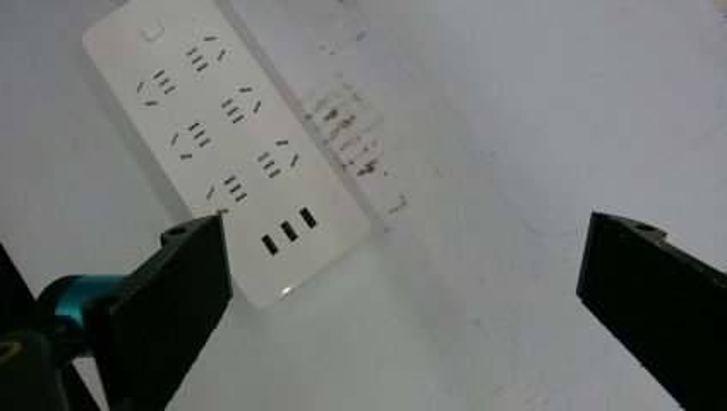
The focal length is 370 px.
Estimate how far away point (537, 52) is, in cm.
25.8
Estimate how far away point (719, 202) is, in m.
0.245
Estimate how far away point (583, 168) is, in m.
0.250
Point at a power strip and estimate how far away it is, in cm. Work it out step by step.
Pixel: (246, 166)
Endpoints: (169, 174), (280, 97)
Span in the image = √((280 - 169)² + (174 - 97)²) = 135 px
True span ≈ 8.4 cm
Distance from the camera = focal length · true span / span in the image = 370 · 8.4 / 135 = 23.0 cm
